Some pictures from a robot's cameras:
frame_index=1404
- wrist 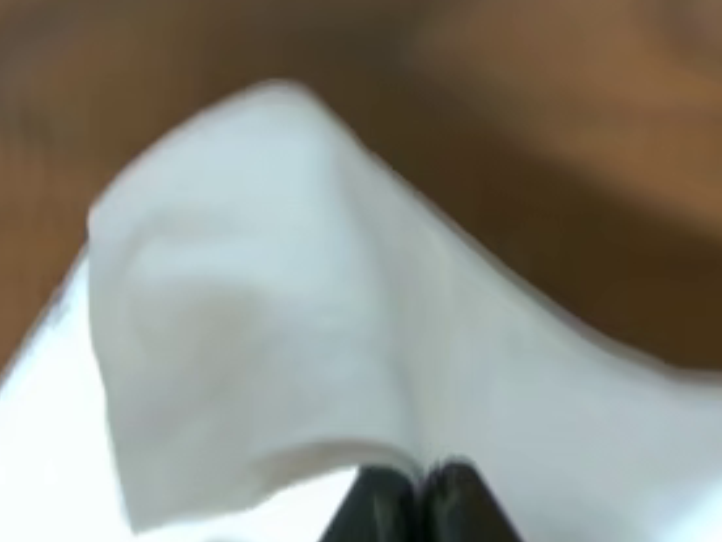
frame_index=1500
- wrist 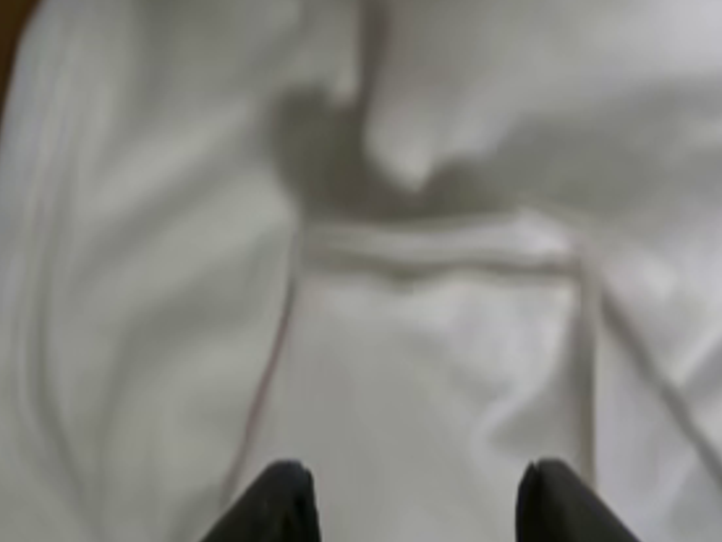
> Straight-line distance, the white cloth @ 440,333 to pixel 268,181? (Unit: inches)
2.0
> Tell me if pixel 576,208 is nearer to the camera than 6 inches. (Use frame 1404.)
No
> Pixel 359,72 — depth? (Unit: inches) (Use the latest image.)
7.4
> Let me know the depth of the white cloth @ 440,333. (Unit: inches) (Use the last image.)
7.6
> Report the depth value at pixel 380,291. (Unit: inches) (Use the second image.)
7.5
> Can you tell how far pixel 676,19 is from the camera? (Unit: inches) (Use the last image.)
7.5
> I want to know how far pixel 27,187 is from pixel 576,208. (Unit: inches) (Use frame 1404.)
6.0
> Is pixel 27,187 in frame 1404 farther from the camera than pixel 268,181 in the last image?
Yes
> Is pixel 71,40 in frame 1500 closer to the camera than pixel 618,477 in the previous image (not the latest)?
Yes
